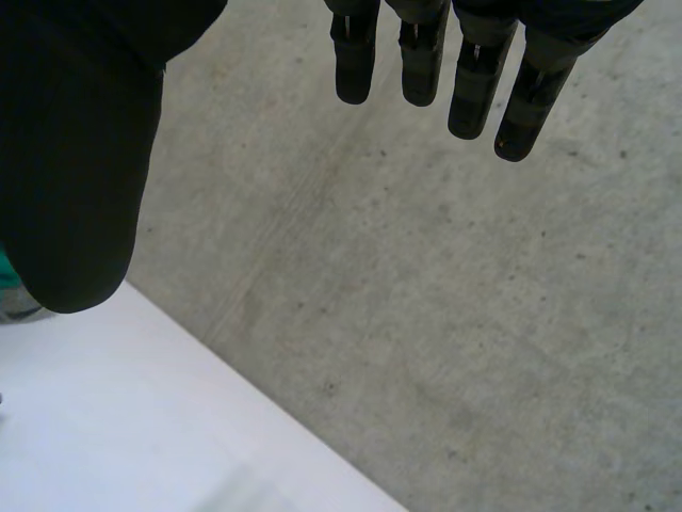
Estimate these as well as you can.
Give the 3D distance separating the spot at 445,258 and the spot at 580,436. I need it in cm. Answer: About 30.4 cm.
From the camera, how far is the spot at 580,436? I need it in cm. Answer: About 57.2 cm.
From this vantage point, how far off is the spot at 577,75? I need it in cm. Answer: About 60.1 cm.
What distance separates the spot at 577,75 from the spot at 296,243? I need it in cm. Answer: About 48.5 cm.
How far is the spot at 362,350 to the spot at 288,392? I need it in cm. Answer: About 14.1 cm.
How far from the camera would you say the spot at 362,350 is? I need it in cm. Answer: About 64.9 cm.
